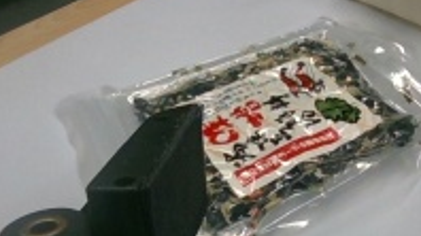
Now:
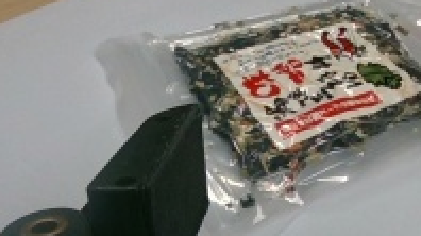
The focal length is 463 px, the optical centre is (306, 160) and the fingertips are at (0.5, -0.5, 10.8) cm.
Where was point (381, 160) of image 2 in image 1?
[342, 199]
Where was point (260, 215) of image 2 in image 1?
out of view
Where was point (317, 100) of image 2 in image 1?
[276, 143]
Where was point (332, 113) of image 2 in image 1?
[291, 155]
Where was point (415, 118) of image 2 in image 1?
[375, 151]
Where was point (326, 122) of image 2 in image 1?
[285, 165]
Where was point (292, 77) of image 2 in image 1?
[251, 120]
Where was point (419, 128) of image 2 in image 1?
[380, 162]
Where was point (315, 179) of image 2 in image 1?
[276, 226]
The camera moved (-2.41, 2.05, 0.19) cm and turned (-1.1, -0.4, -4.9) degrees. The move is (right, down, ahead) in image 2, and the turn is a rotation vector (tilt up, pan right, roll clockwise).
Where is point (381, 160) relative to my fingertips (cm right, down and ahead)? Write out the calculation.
Match in image 1: (342, 199)
Lens distortion: small
Corrected for the turn = (342, 199) rotated by (1.1, 0.4, 4.9) degrees = (342, 193)
Parallax in x = 342 - 381 = -39 px
Pixels from centre = 342 - 306 = 36 px
Depth = (focal length · move right - pixels from centre · move ahead) / parallax = (463 · (-2.41) - 36 · 0.19) / (-39) = (-1115.83 - 6.84) / (-39) = -1122.67 / (-39) = 28.8 cm
Right of the camera = (x - centre x) · depth / focal length = (381 - 306) · 28.8 / 463 = 4.7 cm
Down from the camera = (y - centre y) · depth / focal length = (160 - 160) · 28.8 / 463 = 0.0 cm
From the fingertips = (right, down, depth) - fingertips = (4.7, 0.0, 28.8) - (0.5, -0.5, 10.8) = (4.2, 0.5, 18.0) cm
Between the fingers? no
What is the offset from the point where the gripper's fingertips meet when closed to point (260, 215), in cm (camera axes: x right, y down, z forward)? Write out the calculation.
Match in image 1: out of view, so can't triangulate
Depth by eye ≈ 25.8 cm
Right of the camera = (x - centre x) · depth / focal length = (260 - 306) · 25.8 / 463 = -2.6 cm
Down from the camera = (y - centre y) · depth / focal length = (215 - 160) · 25.8 / 463 = 3.1 cm
From the fingertips = (right, down, depth) - fingertips = (-2.6, 3.1, 25.8) - (0.5, -0.5, 10.8) = (-3.1, 3.6, 15.0) cm
Between the fingers? no
